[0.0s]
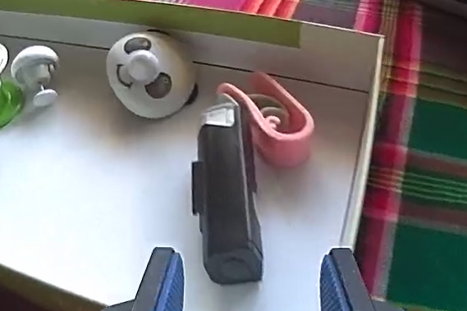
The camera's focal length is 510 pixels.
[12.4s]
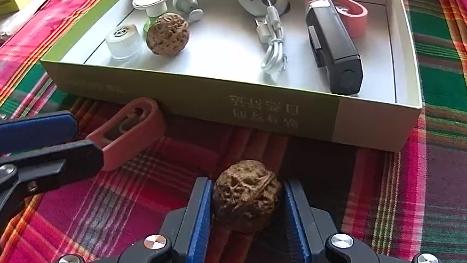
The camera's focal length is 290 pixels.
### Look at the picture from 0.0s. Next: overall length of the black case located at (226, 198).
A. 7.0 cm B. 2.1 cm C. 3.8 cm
A

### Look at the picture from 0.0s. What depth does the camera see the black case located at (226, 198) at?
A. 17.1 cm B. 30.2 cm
A

